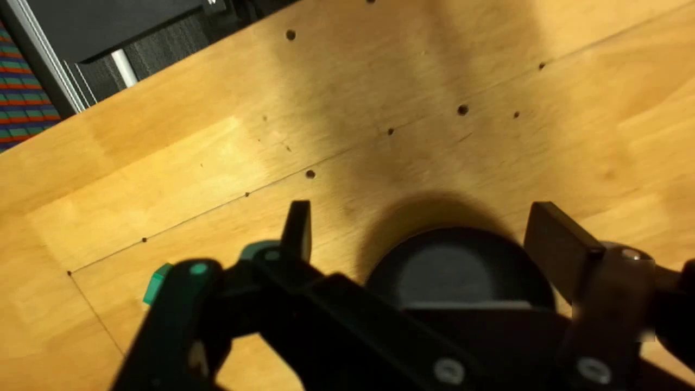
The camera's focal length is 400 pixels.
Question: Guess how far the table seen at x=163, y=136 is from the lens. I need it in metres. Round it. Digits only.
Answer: 0.38

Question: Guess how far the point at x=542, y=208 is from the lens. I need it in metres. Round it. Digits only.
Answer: 0.15

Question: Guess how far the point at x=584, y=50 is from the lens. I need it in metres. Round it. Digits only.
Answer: 0.34

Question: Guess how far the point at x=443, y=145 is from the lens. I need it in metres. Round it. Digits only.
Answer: 0.36

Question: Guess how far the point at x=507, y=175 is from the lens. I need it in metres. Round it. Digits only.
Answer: 0.37

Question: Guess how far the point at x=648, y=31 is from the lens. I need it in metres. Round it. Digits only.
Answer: 0.33

